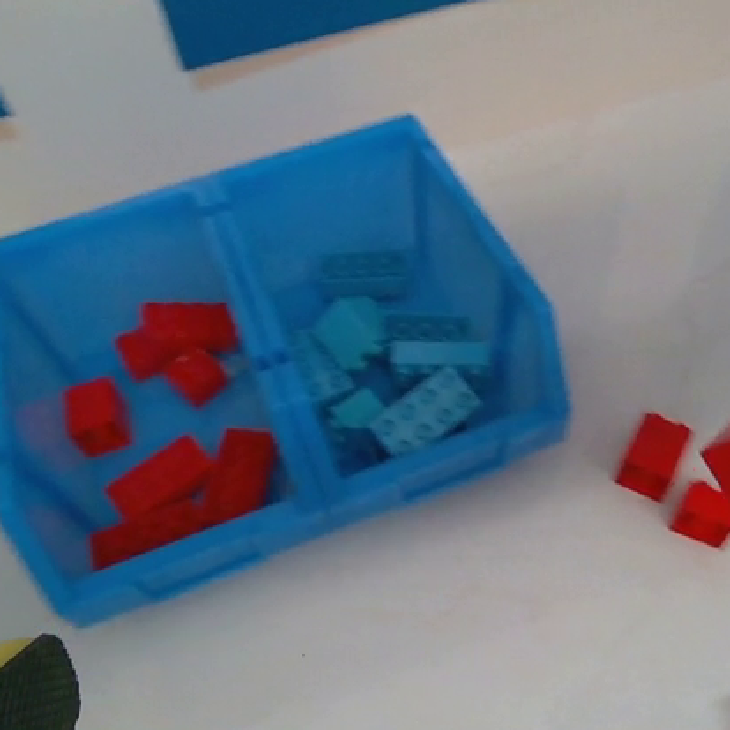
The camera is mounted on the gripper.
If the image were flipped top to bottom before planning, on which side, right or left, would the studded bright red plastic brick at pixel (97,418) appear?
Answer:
left
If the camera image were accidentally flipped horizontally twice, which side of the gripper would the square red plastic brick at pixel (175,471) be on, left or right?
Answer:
left
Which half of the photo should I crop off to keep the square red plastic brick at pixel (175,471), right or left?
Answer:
right
